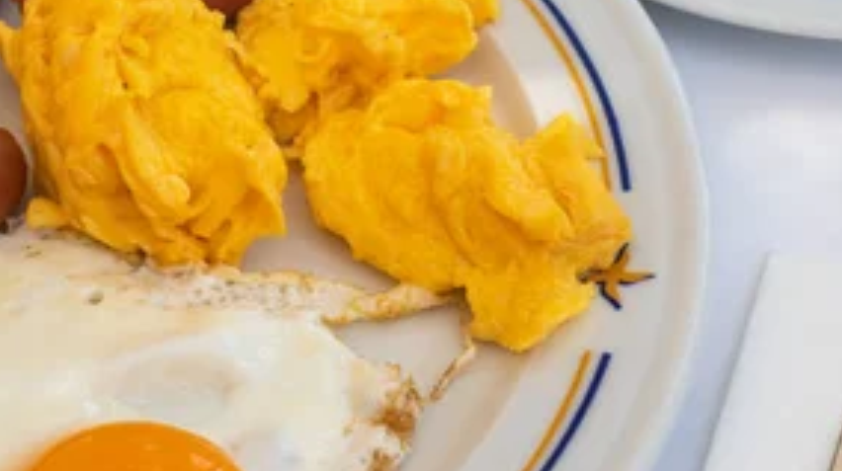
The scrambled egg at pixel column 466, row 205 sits 53.7 cm from the camera.
